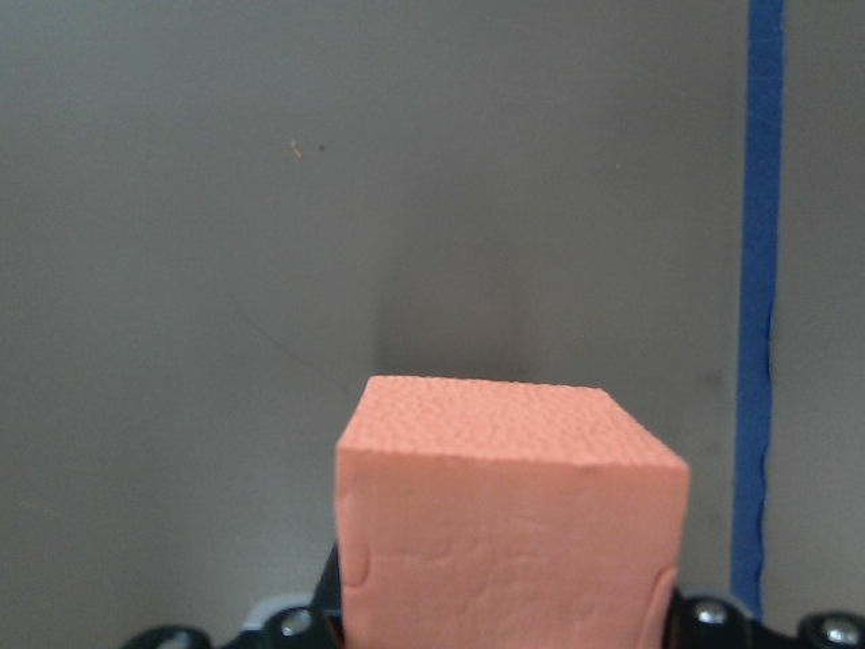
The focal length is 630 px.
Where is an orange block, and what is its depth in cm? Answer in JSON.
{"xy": [511, 513], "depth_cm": 11.4}
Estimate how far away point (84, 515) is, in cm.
18.9
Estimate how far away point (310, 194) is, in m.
0.179
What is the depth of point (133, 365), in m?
0.185
